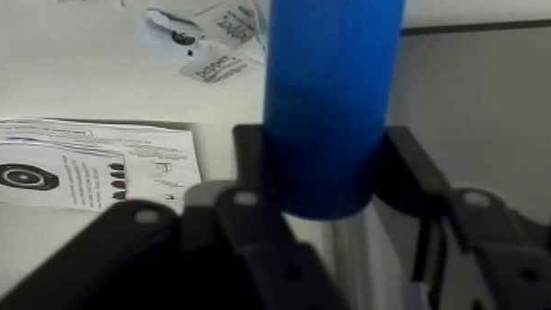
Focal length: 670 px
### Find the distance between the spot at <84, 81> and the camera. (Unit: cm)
31.6

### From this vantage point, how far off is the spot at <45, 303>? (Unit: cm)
9.6

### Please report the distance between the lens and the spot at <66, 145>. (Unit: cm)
37.0

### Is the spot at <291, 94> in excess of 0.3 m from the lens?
no

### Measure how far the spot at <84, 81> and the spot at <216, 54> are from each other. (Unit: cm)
7.1

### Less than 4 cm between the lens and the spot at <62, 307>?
no

